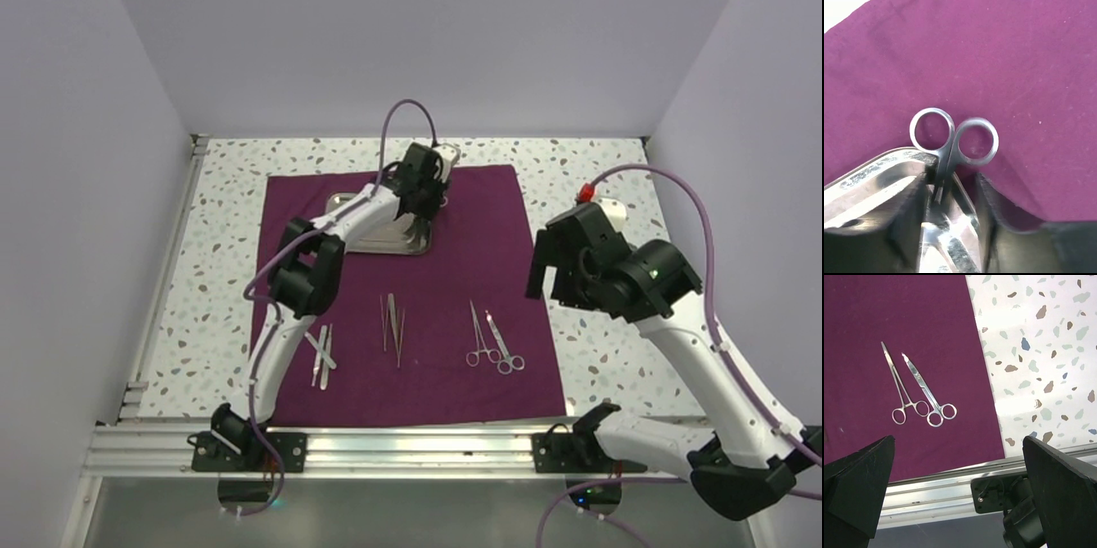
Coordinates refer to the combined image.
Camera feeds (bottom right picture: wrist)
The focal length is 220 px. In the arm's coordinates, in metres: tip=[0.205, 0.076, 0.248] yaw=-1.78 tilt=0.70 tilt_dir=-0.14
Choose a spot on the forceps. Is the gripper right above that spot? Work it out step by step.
Forceps: pixel (903, 388)
Going straight down, the gripper lands at: (967, 400)
Offset right in the picture ≈ -0.110 m
Offset up in the picture ≈ 0.021 m
Picture right, in the arm's axes = (cos(yaw), sin(yaw)) = (cos(-1.78), sin(-1.78)) = (-0.208, -0.978)
Picture up, in the arm's axes = (-sin(yaw), cos(yaw)) = (0.978, -0.208)
Move = offset right × picture right + offset up × picture up = -0.110 × (-0.208, -0.978) + 0.021 × (0.978, -0.208) = (0.043, 0.103) m
Target = tip + move = (0.205, 0.076) + (0.043, 0.103) = (0.248, 0.179) m
Distance to move = √(0.043² + 0.103²) = 0.112 m
Lined up (within 0.02 m)? 0.112 ≥ 0.02, so no
